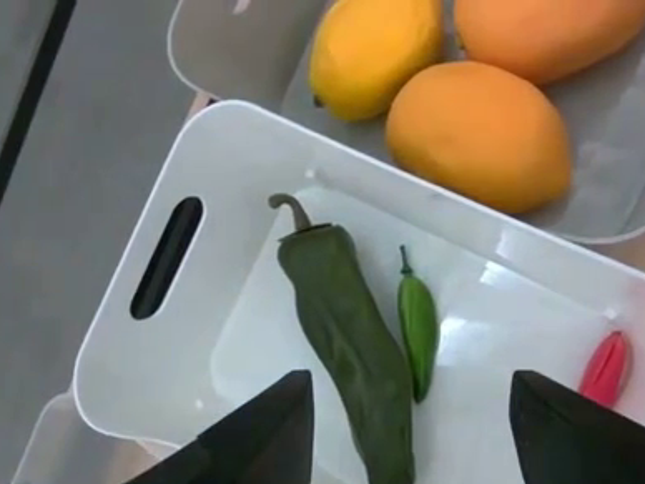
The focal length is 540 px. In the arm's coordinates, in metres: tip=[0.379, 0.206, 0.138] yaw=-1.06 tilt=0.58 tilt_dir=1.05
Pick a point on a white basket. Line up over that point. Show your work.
White basket: pixel (536, 296)
Where the gripper would land: (485, 390)
Gap right in the picture ~ 0.022 m
Gap up in the picture ~ 0.040 m
Picture right, in the arm's axes = (cos(yaw), sin(yaw)) = (cos(-1.06), sin(-1.06)) = (0.489, -0.872)
Picture up, in the arm's axes = (-sin(yaw), cos(yaw)) = (0.872, 0.489)
Move = gap right * picture right + gap up * picture up = 0.022 * (0.489, -0.872) + 0.040 * (0.872, 0.489) = (0.046, 0.000) m
Target = tip + move = (0.379, 0.206) + (0.046, 0.000) = (0.425, 0.206) m
Length of the move = sqrt(0.046**2 + 0.000**2) = 0.046 m
Lined up before the move (within 0.02 m)? 0.046 >= 0.02, so no
